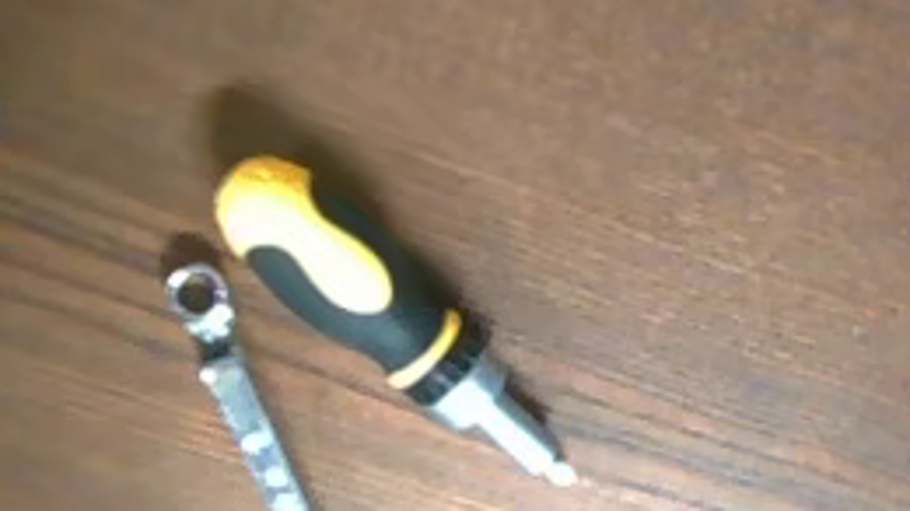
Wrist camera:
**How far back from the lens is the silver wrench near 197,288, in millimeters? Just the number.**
300

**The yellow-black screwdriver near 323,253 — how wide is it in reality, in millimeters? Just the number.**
24

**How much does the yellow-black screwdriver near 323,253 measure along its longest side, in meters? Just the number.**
0.116

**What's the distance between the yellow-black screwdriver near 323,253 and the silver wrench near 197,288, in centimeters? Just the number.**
4.7

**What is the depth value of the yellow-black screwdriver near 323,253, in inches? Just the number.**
10.7

